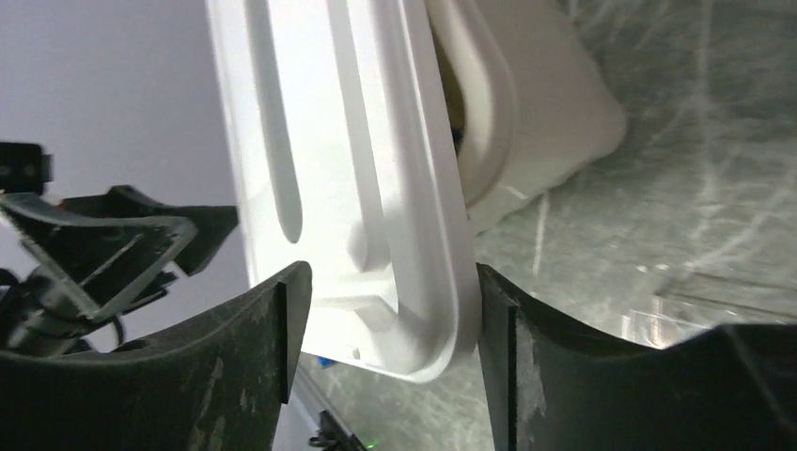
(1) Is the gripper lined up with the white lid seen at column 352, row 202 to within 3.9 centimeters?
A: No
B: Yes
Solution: B
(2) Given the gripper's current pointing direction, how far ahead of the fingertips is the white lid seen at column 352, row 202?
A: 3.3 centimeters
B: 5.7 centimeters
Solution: A
